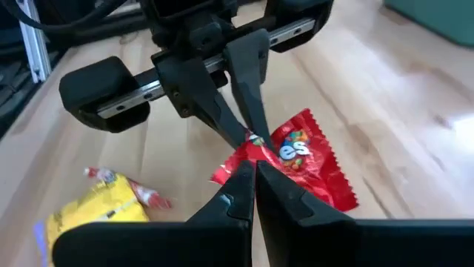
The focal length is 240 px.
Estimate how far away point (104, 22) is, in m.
0.47
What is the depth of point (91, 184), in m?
0.21
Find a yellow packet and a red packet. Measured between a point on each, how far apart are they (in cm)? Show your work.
Yellow packet: at (109, 204), depth ≈ 18.0 cm
Red packet: at (305, 160), depth ≈ 14.3 cm
Gap in the image plane ≈ 14.1 cm
Depth gap = 18.0 - 14.3 = 3.7 cm
Total distance = √(gap in the image plane² + depth gap²) = √(14.1² + 3.7²) = 14.6 cm
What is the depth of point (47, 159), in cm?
24.9
